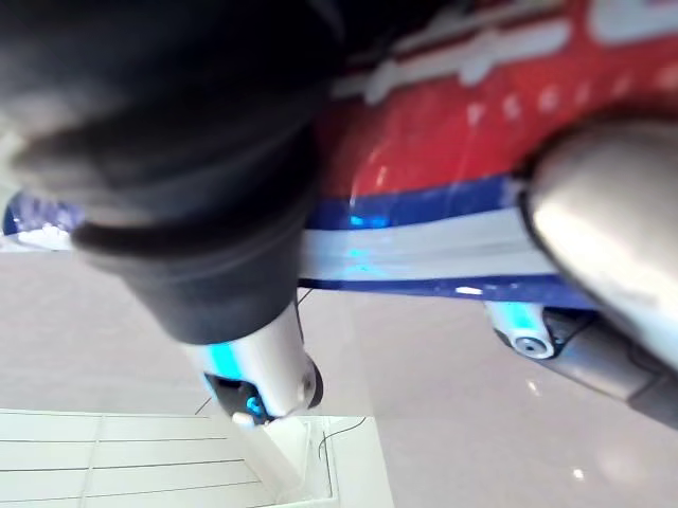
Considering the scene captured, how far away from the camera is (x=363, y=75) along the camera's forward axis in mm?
80

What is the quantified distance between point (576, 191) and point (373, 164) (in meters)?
0.04

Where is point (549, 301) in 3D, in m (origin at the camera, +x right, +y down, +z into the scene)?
(0.063, 0.010, 0.092)

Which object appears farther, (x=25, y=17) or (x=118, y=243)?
(x=118, y=243)

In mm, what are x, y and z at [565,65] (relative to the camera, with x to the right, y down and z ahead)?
(47, -40, 63)

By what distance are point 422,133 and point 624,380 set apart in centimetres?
10.3

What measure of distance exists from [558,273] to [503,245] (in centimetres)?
1.6

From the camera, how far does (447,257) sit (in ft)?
0.26

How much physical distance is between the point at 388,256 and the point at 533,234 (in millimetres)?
33

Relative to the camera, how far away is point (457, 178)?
7.2 centimetres

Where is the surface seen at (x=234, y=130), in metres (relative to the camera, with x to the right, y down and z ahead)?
(-0.015, -0.022, 0.052)

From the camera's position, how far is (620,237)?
0.203 feet

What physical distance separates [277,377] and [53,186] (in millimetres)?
67

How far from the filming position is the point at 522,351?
113 mm

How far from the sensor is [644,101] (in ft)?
0.20

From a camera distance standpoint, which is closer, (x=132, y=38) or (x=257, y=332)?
(x=132, y=38)

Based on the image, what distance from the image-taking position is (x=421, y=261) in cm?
8.2

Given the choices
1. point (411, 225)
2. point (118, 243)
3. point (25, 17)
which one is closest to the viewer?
point (25, 17)

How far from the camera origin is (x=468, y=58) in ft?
0.24

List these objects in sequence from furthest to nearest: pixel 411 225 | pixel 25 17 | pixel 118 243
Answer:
pixel 411 225, pixel 118 243, pixel 25 17

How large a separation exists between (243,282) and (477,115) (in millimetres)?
61

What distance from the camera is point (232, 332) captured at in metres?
0.08
